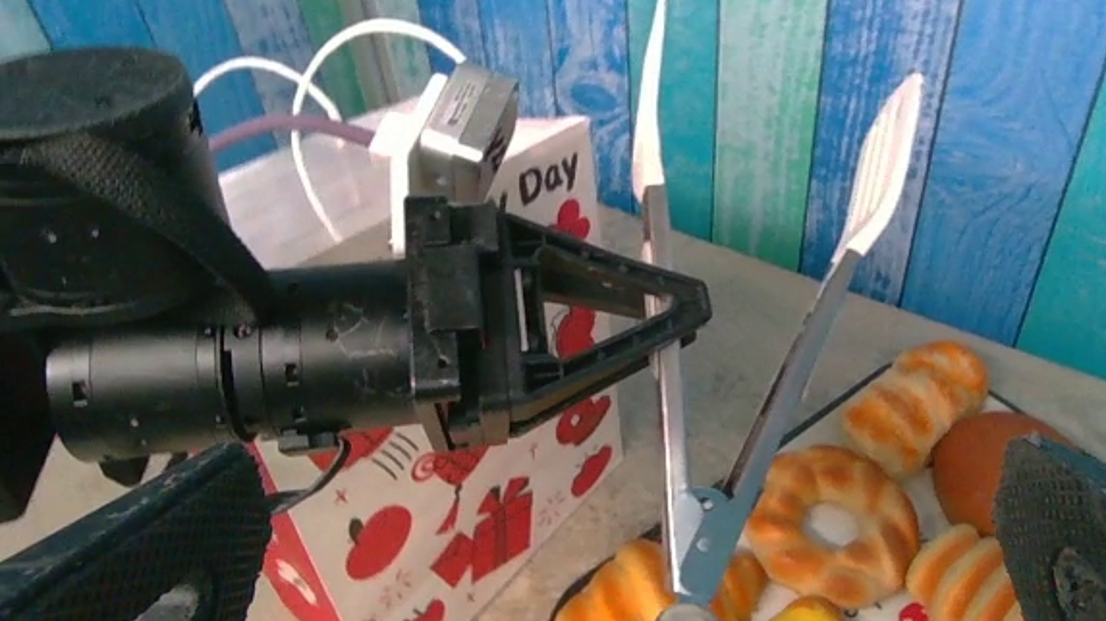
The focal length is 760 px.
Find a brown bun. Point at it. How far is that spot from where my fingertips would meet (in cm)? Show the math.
Where the fingertips would meet: at (629, 478), depth ≈ 9.6 cm
Brown bun: at (967, 465), depth ≈ 46.2 cm
Ahead = object depth - fingertip depth = 46.2 - 9.6 = 36.6 cm
Right of the fingertips ≈ 21.4 cm
Down from the fingertips ≈ 11.8 cm
Total distance = √(ahead² + right² + down²) = √(36.6² + 21.4² + 11.8²) = 44.0 cm
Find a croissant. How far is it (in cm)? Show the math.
Position in the image: (933, 384)
Opposite edges: (886, 373), (945, 431)
Apparent size = √((945 - 886)² + (431 - 373)²) = 83 px
Actual size ≈ 5.2 cm
Distance = focal length × actual size / apparent size = 760 × 5.2 / 83 = 47.6 cm
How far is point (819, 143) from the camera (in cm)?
63.6
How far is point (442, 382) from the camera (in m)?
0.208
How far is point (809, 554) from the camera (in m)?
0.441
